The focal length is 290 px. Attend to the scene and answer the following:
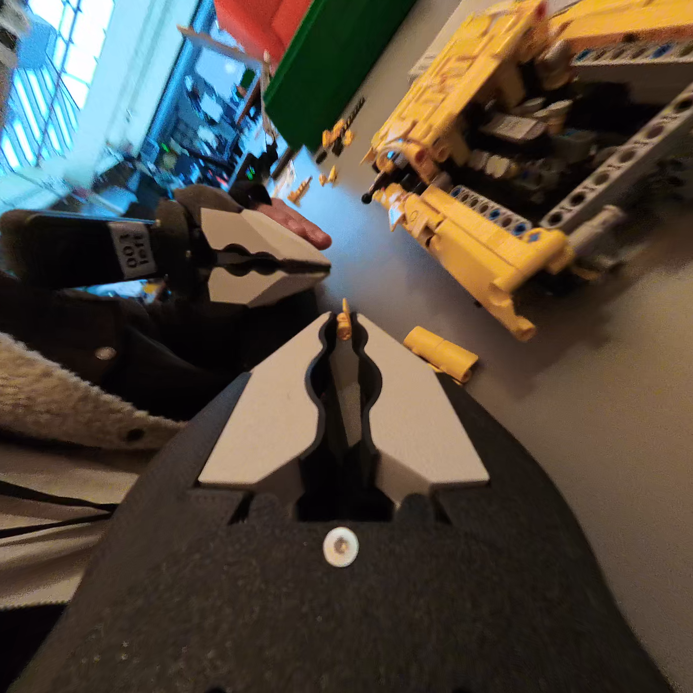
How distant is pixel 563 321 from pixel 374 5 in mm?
554

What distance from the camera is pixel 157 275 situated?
240mm

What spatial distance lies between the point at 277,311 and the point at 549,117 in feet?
0.825

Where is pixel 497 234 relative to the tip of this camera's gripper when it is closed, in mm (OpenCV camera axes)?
(59, -28, -40)

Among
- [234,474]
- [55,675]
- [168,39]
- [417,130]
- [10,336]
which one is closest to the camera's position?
[55,675]

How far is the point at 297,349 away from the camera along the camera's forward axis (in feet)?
0.349

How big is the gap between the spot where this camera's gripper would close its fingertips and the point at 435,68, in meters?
0.145

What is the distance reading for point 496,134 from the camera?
0.136 m

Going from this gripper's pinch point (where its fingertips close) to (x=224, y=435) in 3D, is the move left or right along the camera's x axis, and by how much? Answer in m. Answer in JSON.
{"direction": "left", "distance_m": 0.030}

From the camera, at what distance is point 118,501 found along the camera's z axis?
9.34 inches

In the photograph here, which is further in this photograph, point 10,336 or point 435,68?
point 10,336

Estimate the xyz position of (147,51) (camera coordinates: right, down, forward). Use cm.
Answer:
(-301.7, -447.8, 440.7)

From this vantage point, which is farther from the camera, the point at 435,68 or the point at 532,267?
the point at 435,68

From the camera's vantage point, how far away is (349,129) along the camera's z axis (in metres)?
0.433

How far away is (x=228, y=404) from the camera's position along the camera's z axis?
0.084 meters

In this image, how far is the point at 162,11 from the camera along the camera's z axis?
4.199 metres

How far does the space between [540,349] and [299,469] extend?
0.119m

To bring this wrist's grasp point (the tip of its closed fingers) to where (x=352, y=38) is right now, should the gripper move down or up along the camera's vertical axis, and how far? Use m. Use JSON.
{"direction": "up", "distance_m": 0.441}

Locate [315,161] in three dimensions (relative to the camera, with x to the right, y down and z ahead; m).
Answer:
(-0.054, -0.321, 0.506)

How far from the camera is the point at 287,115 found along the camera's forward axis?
47.3 centimetres

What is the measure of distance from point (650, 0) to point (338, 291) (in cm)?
22.3

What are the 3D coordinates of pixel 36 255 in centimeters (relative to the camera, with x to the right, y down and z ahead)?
(-17.1, -5.1, 16.1)

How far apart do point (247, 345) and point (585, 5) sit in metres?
0.328

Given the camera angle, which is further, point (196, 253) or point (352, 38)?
point (352, 38)

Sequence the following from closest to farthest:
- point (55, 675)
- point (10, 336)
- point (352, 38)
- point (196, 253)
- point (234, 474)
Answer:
point (55, 675), point (234, 474), point (196, 253), point (10, 336), point (352, 38)

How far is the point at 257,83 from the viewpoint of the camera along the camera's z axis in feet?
7.614

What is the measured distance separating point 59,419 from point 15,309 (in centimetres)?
11.5
